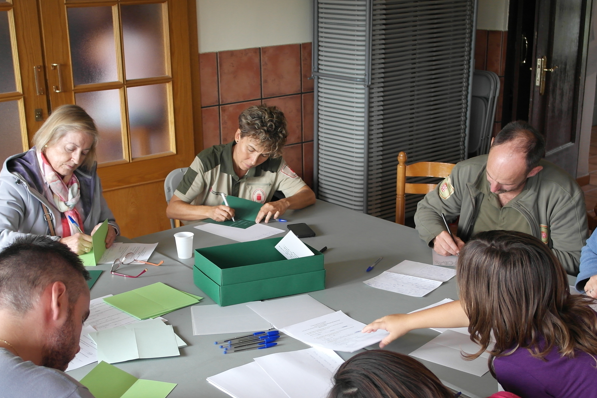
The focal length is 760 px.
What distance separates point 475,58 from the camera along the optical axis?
5634mm

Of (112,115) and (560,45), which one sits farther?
(560,45)

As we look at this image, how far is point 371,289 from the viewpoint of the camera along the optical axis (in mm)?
2539

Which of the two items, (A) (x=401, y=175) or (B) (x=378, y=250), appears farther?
(A) (x=401, y=175)

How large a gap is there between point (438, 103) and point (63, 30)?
244cm

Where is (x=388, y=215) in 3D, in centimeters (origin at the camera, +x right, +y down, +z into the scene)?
(60, 11, 511)

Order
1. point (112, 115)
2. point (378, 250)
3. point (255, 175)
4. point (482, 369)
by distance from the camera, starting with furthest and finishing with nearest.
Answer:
point (112, 115), point (255, 175), point (378, 250), point (482, 369)

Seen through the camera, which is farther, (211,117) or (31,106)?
(211,117)

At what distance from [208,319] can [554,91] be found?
4.37 metres

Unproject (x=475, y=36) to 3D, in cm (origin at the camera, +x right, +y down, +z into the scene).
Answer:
(118, -108, 519)

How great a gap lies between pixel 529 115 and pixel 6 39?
141 inches

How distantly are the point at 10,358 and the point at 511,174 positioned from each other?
2.04 metres

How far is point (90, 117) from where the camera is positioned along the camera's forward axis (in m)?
3.11

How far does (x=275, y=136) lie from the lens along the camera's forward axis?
331 cm

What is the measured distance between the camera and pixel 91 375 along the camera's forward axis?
1939mm

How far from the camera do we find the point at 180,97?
4502 millimetres

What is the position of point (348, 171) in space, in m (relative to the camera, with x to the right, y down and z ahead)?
(0.32, -0.17, 4.93)

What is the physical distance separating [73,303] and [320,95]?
363cm

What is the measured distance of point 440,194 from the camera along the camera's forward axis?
320cm

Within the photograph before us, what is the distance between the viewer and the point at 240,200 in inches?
126

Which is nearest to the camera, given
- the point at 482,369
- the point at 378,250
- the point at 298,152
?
the point at 482,369

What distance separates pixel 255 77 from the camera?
15.7ft

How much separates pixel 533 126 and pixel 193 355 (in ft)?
13.2
